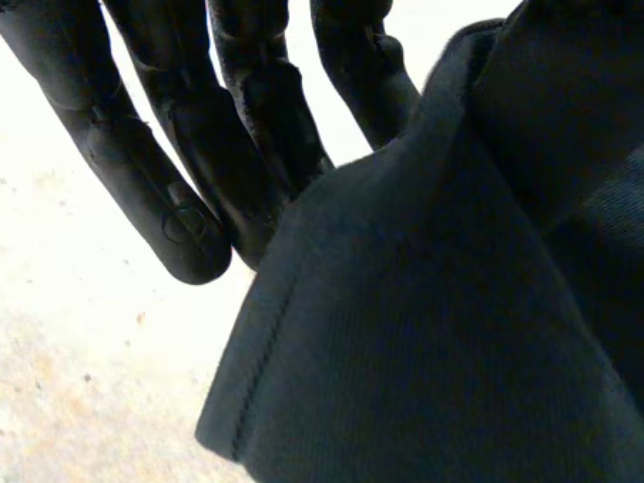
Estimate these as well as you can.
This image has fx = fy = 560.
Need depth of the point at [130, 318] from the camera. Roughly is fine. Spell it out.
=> Seventy-eight centimetres
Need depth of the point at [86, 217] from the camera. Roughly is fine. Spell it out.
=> Eighty-five centimetres
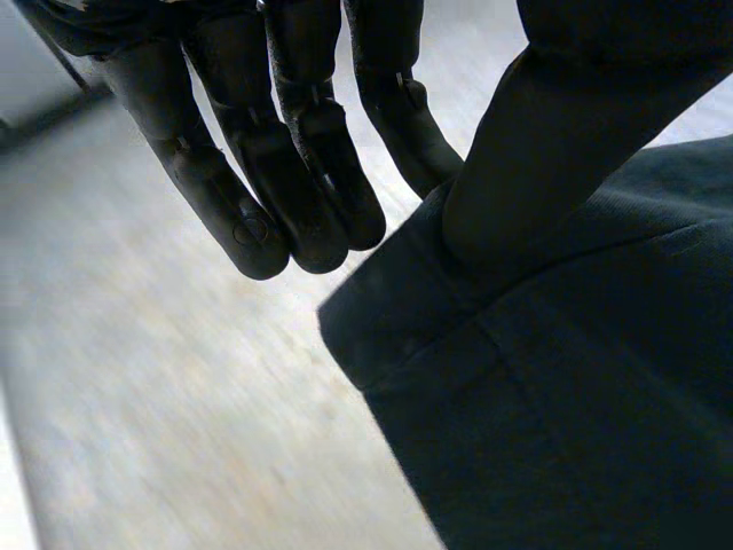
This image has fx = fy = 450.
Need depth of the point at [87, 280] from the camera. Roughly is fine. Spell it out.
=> One hundred fifty centimetres
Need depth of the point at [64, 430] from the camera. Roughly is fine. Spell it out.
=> One hundred twenty-six centimetres
